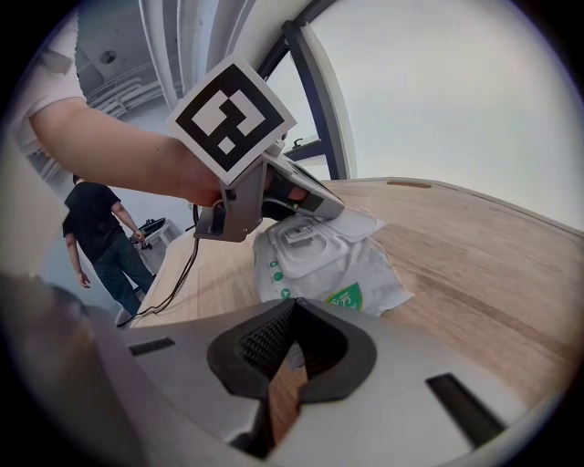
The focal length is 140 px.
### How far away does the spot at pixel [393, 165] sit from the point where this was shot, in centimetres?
59.3 centimetres.

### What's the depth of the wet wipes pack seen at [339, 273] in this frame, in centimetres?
10.6 centimetres.

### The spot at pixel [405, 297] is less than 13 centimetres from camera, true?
Yes.

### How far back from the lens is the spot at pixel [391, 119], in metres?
0.467 metres.

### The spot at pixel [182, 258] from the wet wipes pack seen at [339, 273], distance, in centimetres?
42.2 centimetres.

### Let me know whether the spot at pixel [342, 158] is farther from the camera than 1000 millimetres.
No.

